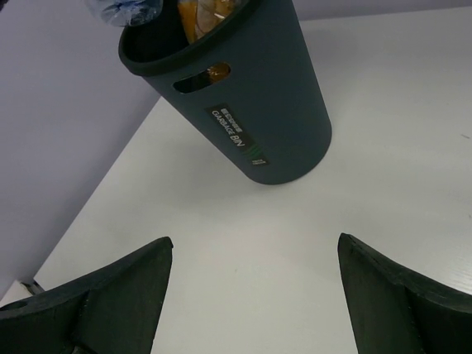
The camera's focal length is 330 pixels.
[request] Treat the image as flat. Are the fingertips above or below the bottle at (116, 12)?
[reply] Below.
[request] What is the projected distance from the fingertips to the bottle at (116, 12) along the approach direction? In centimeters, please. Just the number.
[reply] 26.1
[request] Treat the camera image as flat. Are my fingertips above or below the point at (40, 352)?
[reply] Above.
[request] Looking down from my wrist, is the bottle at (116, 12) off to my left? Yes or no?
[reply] Yes.
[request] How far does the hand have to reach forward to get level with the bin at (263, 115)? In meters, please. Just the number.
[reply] 0.224
